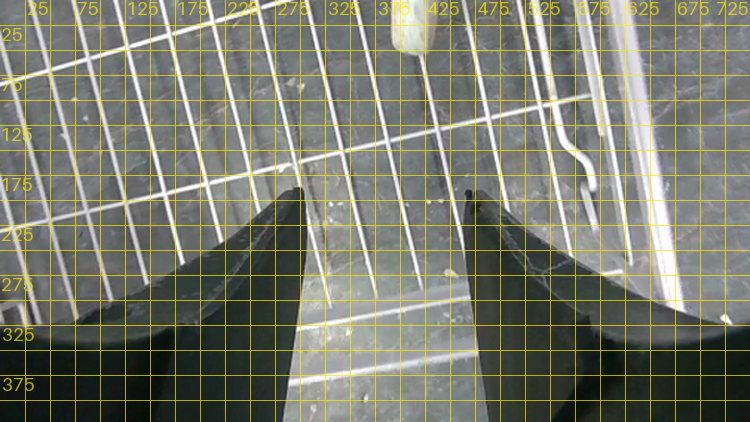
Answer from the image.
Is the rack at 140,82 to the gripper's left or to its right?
I'd say left.
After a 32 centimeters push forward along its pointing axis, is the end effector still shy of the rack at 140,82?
nope
